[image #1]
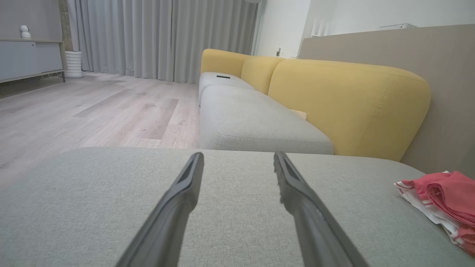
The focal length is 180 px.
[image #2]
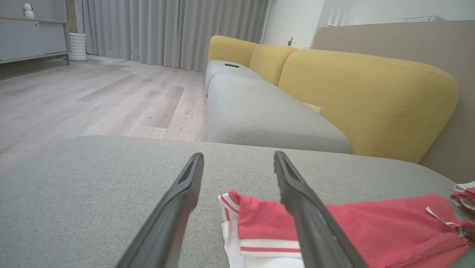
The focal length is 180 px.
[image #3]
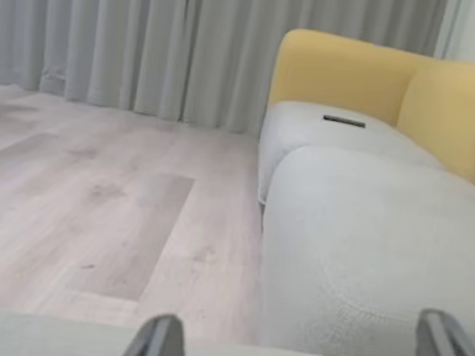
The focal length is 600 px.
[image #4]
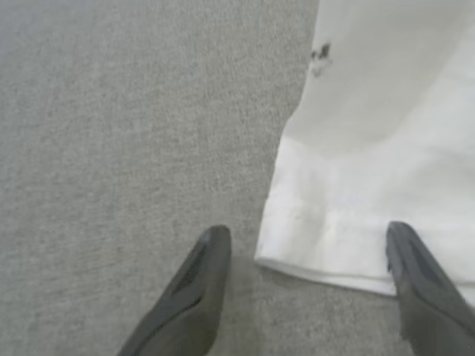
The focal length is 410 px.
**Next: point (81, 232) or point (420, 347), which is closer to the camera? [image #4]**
Point (420, 347)

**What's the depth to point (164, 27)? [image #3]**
380.2 centimetres

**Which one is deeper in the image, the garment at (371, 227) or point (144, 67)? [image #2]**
Point (144, 67)

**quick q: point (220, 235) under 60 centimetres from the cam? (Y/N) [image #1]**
Y

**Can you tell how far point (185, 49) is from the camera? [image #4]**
17.0 centimetres

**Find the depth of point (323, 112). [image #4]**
11.4 centimetres

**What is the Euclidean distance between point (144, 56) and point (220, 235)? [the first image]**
383.1 centimetres

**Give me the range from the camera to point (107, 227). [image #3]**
177.7 centimetres

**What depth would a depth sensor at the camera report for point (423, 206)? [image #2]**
29.7 centimetres

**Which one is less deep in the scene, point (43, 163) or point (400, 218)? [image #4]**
Point (400, 218)

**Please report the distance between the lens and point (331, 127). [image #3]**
202.6 centimetres

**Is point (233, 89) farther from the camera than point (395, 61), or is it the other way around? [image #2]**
Point (233, 89)

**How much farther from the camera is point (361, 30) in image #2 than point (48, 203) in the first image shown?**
93.1 centimetres

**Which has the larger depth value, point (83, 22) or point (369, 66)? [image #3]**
Point (83, 22)

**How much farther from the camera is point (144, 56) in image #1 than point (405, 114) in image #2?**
262.1 centimetres

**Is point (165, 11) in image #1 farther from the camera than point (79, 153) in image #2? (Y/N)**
Y

